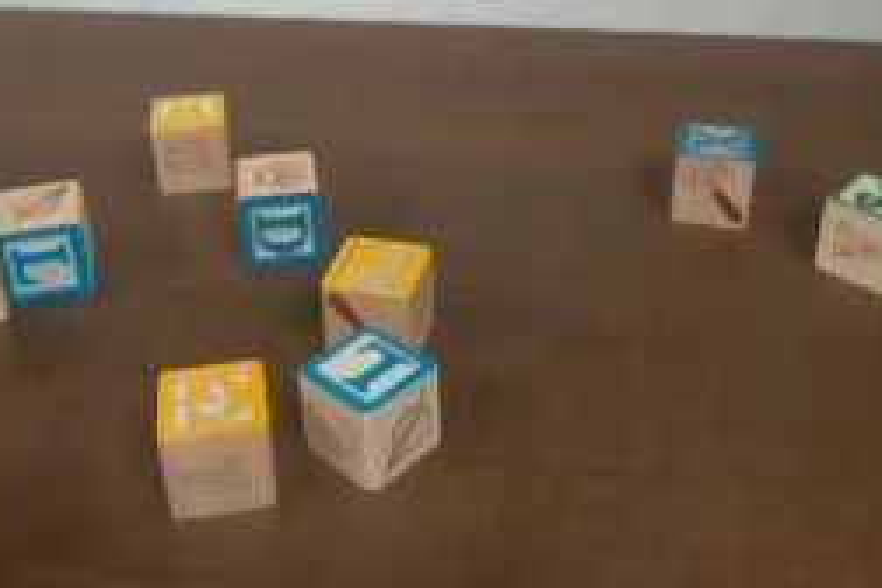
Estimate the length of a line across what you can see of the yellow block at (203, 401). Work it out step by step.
Physical size ≈ 3.0 cm
Edges: (158, 408), (262, 394)
Apparent size = √((262 − 158)² + (408 − 394)²) = 105 px
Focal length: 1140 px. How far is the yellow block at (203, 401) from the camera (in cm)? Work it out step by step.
Depth = focal length × physical size ÷ apparent size = 1140 × 3.0 ÷ 105 = 32.6 cm
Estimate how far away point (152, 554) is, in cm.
32.0
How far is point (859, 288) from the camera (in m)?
0.434
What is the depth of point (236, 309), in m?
0.422
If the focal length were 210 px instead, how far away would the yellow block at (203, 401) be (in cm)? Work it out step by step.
Depth = focal length × physical size ÷ apparent size = 210 × 3.0 ÷ 105 = 6.0 cm
